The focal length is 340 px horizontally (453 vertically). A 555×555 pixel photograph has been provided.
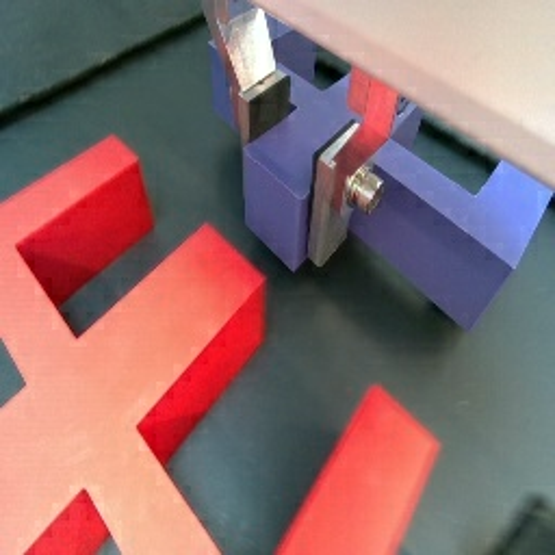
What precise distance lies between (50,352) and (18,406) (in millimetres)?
13

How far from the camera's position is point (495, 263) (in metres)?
0.121

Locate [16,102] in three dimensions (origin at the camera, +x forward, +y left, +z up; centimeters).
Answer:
(20.1, 15.2, 7.9)

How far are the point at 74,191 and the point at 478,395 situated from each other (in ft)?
0.554

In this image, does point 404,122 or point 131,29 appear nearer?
point 404,122

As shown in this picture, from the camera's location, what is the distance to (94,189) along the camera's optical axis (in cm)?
13.5

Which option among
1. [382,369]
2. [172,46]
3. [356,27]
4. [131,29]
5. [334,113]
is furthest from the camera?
[172,46]

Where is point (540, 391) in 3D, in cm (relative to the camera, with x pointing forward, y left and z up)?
(13.3, -10.7, -3.3)

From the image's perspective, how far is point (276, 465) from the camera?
4.56 inches

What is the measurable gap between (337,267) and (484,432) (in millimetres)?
75

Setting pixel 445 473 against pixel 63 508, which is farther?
pixel 445 473

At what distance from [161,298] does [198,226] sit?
63 mm

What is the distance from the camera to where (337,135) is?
0.125 m

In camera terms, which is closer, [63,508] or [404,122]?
[63,508]

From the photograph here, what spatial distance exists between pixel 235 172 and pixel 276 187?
6.2 cm

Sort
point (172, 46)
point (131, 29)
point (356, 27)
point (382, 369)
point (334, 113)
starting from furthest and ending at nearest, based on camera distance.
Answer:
point (172, 46) → point (131, 29) → point (334, 113) → point (382, 369) → point (356, 27)

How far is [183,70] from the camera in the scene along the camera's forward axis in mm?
242

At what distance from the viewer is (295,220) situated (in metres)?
0.133

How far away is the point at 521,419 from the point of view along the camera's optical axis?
0.127 m

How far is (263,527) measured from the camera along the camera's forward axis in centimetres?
10.6

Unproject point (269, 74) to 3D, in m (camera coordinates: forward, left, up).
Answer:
(0.141, 0.000, 0.064)

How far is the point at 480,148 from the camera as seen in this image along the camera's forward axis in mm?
197
